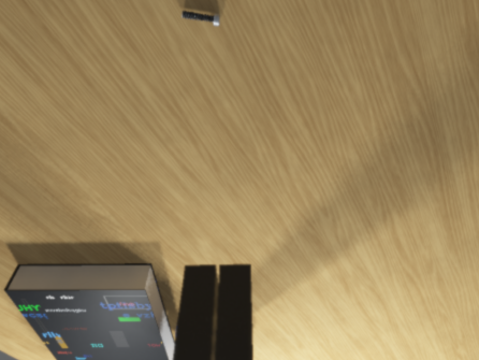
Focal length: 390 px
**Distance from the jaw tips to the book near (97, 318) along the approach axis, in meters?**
Something like 0.144 meters.

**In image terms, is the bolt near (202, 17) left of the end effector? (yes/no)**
Yes.

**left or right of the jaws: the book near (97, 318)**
Confirmed: left.

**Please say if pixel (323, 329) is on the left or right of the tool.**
Right, I think.

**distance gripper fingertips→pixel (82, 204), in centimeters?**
About 26.9 centimeters straight-line.

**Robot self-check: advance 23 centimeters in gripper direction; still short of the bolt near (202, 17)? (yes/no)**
No.

